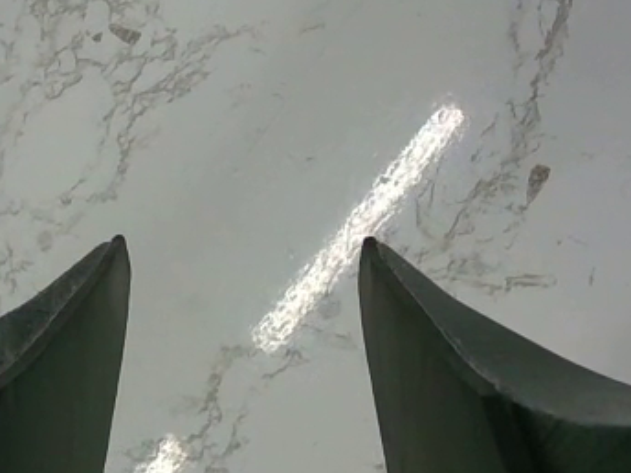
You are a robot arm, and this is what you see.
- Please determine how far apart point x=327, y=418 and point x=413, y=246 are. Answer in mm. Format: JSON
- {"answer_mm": 89}
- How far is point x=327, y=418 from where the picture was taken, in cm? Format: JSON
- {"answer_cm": 33.5}
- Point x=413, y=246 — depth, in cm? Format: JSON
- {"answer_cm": 31.4}
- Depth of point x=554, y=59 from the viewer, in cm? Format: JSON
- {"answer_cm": 28.4}
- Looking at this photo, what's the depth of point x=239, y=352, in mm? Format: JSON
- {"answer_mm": 357}
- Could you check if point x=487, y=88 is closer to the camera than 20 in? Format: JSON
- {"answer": true}
